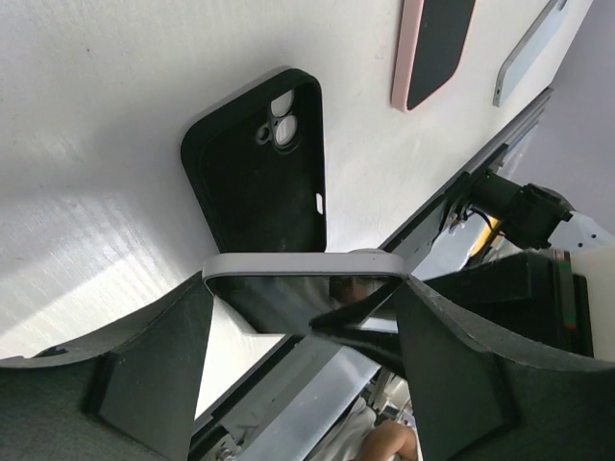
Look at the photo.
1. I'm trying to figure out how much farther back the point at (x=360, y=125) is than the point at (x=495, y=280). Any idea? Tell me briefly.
Approximately 3.1 inches.
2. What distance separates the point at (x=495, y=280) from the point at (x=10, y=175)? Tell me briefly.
I'd say 7.4 inches.
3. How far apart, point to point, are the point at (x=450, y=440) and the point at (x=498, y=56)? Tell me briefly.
Estimated: 16.0 inches.
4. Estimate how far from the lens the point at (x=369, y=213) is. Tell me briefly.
Depth: 13.7 inches.
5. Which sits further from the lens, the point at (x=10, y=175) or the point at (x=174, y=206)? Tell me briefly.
Farther: the point at (x=174, y=206)
